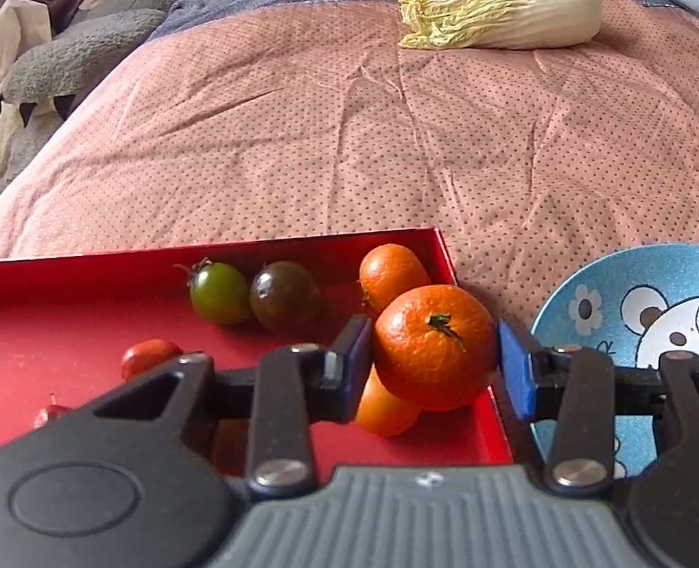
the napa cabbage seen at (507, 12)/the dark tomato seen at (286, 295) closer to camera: The dark tomato.
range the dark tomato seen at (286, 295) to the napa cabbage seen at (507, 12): 0.36 m.
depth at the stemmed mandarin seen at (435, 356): 0.14 m.
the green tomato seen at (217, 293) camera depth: 0.25 m.
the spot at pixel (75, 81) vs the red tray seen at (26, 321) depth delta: 0.44 m.
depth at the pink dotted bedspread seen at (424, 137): 0.36 m.
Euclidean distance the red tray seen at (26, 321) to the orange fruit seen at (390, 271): 0.22 m.
